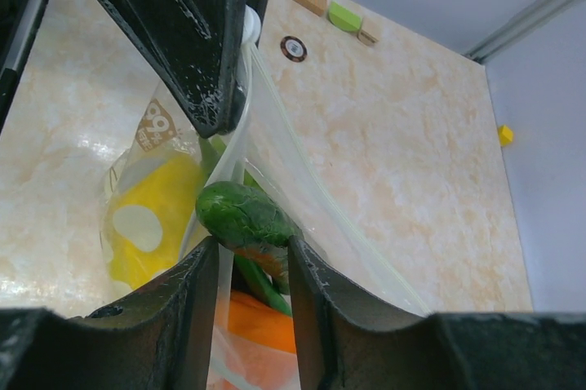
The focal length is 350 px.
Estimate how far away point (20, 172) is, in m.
0.297
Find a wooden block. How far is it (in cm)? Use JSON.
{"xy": [370, 31], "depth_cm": 54.0}
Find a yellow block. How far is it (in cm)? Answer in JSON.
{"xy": [506, 135], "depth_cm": 63.1}
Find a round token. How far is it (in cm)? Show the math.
Position in the image: (292, 46)
Opposite edges: (283, 38), (304, 59)
Apparent span = √((304 − 283)² + (59 − 38)²) = 30 px
Physical span ≈ 3.9 cm
Distance from the camera = focal length × physical span / apparent span = 350 × 3.9 / 30 = 45.5 cm
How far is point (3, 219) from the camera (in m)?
0.282
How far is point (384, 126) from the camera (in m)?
0.508
